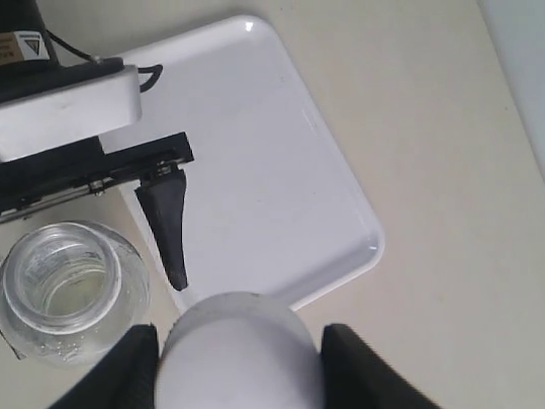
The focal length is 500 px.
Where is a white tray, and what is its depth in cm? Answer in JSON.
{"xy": [280, 223], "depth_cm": 43.6}
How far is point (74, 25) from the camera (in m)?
0.434
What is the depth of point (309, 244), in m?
0.438
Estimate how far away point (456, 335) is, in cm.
46.3
